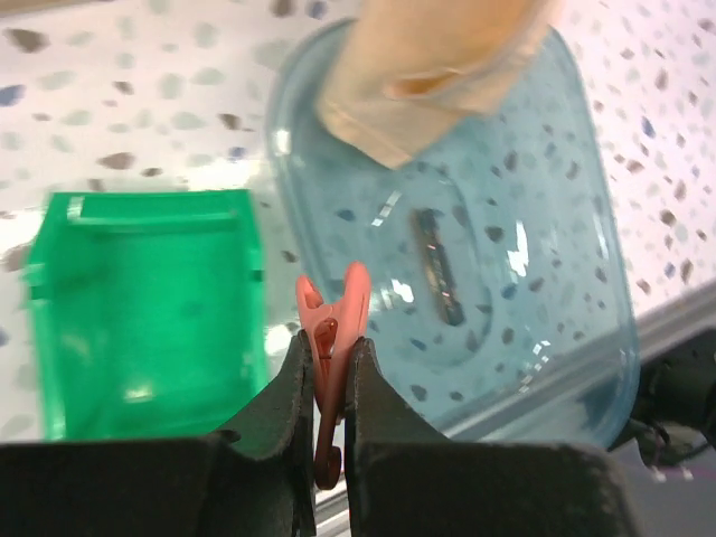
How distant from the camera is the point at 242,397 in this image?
329 mm

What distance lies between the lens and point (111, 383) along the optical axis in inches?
11.98

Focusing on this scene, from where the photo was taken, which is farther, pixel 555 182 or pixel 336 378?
pixel 555 182

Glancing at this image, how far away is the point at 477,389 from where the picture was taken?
40.8 cm

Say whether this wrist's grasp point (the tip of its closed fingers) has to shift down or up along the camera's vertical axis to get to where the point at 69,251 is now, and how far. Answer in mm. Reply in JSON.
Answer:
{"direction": "up", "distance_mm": 37}

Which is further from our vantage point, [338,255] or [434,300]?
[434,300]

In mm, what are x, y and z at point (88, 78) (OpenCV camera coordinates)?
(-187, -131, 292)

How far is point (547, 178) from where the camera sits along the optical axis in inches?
16.47

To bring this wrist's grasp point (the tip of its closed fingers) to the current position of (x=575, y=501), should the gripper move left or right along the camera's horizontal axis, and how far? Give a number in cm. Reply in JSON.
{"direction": "right", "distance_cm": 2.3}

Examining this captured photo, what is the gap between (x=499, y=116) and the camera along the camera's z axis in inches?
15.59

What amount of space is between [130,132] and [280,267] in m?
0.141

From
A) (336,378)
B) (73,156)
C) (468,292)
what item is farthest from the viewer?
(468,292)

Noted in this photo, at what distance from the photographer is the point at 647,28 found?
1.463ft

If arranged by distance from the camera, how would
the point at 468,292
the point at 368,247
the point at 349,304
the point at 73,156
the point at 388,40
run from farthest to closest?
the point at 468,292
the point at 368,247
the point at 73,156
the point at 388,40
the point at 349,304

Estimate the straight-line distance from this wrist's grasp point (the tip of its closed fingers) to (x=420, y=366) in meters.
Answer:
0.252

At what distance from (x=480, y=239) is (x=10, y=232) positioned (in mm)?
357

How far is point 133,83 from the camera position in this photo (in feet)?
0.985

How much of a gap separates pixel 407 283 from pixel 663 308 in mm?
315

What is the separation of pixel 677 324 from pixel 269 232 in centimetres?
46.4

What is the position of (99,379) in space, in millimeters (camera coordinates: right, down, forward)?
(-181, 73, 294)

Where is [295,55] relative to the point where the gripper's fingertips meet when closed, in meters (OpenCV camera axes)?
(-0.031, -0.147, 0.096)

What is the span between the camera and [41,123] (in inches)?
11.20

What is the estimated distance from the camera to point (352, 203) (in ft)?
1.171

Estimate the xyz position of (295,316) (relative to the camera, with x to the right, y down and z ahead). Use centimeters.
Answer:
(-5.5, 3.5, 34.8)

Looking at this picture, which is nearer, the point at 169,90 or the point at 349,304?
the point at 349,304

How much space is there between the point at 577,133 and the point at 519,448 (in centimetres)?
46.5

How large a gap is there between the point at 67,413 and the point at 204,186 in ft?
0.556
